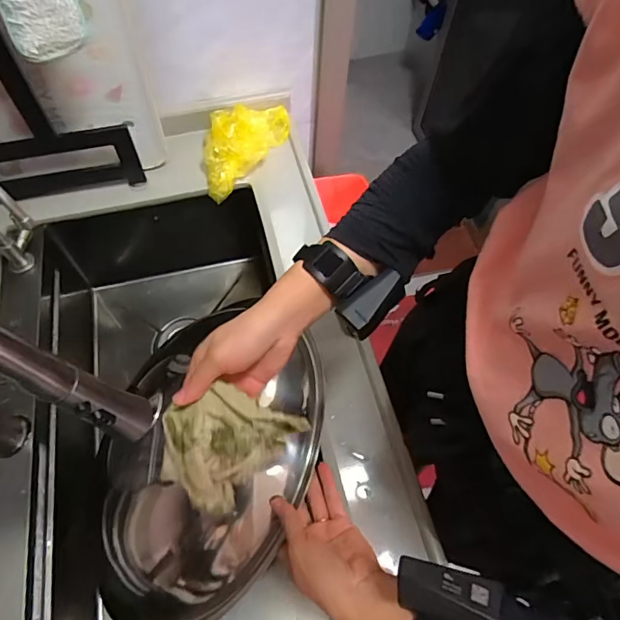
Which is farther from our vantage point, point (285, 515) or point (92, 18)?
point (92, 18)

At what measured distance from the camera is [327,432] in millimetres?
615

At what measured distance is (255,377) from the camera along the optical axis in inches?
17.93

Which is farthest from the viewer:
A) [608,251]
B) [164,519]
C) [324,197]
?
[324,197]

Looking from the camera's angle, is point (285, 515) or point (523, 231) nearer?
point (523, 231)

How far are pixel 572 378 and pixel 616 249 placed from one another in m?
0.097

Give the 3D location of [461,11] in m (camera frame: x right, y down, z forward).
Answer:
(0.492, -0.985, 1.510)

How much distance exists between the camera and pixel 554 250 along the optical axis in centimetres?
30.0

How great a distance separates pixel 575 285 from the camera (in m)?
0.284

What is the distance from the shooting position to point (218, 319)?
0.742 metres

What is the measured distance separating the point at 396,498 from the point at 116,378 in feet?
2.091

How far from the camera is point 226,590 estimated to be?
501 millimetres

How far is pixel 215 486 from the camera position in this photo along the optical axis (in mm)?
426

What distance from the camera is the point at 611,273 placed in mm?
253

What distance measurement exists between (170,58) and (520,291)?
635 millimetres

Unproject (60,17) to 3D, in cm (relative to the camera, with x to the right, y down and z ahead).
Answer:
(-26.1, -30.6, 44.6)

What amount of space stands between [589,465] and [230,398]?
0.275 metres

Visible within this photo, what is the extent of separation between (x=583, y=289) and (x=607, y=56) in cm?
12.3

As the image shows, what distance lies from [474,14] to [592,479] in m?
1.695

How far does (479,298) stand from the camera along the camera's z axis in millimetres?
404

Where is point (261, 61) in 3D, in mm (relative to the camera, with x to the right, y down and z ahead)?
(-84, -424, 761)

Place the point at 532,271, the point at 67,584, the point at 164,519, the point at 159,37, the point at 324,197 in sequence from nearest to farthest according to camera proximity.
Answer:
1. the point at 532,271
2. the point at 164,519
3. the point at 159,37
4. the point at 67,584
5. the point at 324,197

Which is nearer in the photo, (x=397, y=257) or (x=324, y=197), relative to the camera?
(x=397, y=257)
